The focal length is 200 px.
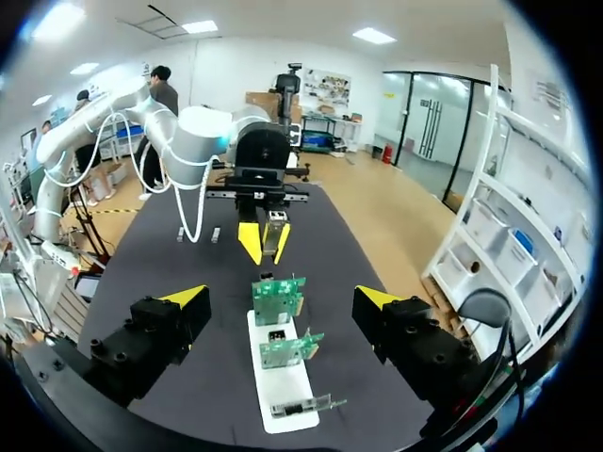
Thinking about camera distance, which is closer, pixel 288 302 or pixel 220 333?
pixel 288 302

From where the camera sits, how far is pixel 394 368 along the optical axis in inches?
9.24

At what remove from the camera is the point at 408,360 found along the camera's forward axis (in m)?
0.051

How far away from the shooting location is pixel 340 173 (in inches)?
116.03

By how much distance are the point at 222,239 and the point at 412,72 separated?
4487 millimetres

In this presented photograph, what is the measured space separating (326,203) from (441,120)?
11.339 ft

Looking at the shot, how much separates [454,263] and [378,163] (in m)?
3.095

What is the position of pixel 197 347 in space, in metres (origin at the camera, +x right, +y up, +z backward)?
(-0.153, -0.215, -0.256)

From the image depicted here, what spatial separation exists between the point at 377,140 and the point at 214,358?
506.8 centimetres

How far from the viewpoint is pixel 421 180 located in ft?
10.194

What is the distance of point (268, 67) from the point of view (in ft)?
9.727

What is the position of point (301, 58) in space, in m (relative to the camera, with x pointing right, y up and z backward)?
(0.253, 3.161, -2.955)

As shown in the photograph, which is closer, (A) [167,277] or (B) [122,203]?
(A) [167,277]

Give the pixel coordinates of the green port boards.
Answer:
(278, 297)

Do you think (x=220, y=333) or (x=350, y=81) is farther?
(x=350, y=81)

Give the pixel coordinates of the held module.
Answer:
[275,223]

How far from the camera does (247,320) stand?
31.8 centimetres

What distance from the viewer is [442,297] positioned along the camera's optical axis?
1.109 metres

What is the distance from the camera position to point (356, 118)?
12.567 ft
